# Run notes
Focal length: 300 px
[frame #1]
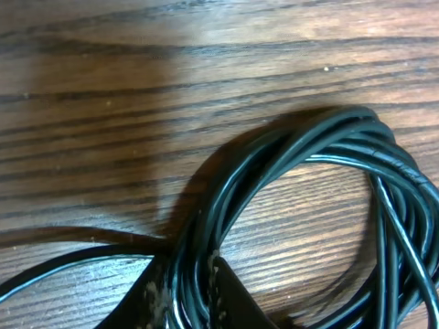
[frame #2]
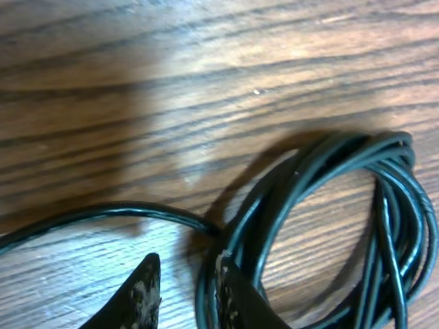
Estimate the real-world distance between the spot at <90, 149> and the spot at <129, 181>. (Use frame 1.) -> about 16 mm
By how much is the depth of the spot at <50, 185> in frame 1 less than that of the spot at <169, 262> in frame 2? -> 26 mm
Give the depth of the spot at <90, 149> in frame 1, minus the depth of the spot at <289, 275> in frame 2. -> -56 mm
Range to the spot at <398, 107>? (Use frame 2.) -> about 131 mm
